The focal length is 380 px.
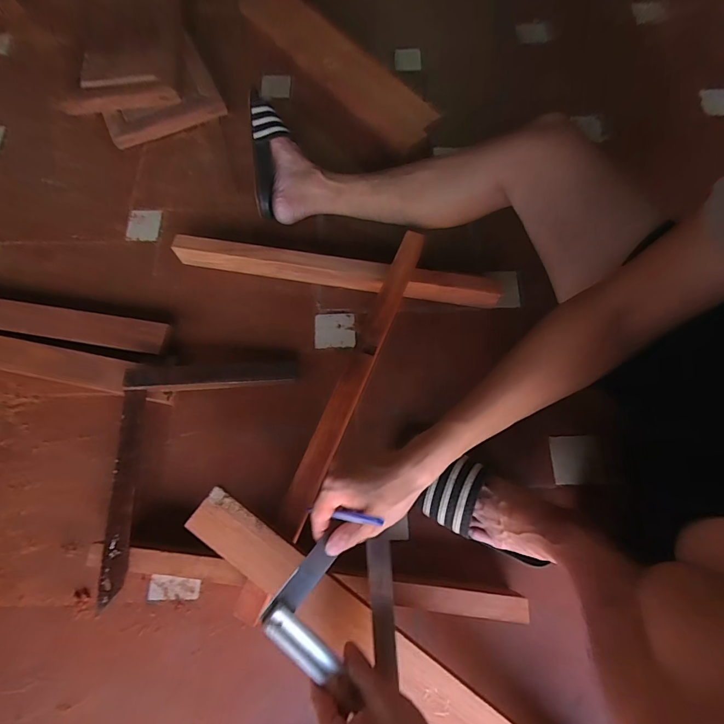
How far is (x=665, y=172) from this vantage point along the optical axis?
3.352 feet

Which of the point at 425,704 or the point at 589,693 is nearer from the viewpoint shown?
the point at 425,704

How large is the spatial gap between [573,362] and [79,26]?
128.3cm

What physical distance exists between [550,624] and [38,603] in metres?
0.713

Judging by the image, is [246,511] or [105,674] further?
[105,674]

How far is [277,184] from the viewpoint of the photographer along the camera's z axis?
70.8 cm

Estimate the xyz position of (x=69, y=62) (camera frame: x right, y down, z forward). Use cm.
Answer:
(-62.6, -64.1, 81.8)

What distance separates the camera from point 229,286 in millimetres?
700

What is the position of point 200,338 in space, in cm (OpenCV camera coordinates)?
(-28.0, -4.0, 66.0)

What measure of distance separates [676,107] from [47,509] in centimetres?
155.7

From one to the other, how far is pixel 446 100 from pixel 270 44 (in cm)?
42.0

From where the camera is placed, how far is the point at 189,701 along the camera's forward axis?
0.502 m

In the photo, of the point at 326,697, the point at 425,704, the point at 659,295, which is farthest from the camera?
the point at 425,704

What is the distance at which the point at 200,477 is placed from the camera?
588 mm

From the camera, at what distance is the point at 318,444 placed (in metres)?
0.501

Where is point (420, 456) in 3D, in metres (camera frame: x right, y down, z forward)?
(0.057, 0.091, 0.368)

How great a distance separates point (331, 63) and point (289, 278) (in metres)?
0.500

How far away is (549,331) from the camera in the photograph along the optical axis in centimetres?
35.2

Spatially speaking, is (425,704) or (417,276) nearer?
(425,704)

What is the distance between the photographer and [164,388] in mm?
603

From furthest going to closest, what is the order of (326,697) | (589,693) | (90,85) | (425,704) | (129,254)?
(90,85) > (129,254) > (589,693) > (425,704) > (326,697)

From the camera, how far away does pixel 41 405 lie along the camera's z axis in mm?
628

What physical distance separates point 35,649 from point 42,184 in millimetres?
834
